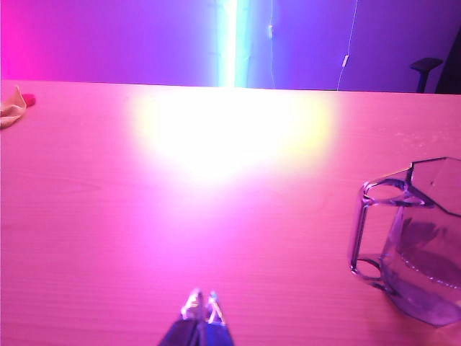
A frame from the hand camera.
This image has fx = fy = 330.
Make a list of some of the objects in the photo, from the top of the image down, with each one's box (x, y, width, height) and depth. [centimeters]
1. red object: [22, 94, 14, 13], 57.4 cm
2. clear glass pitcher: [349, 157, 112, 169], 22.0 cm

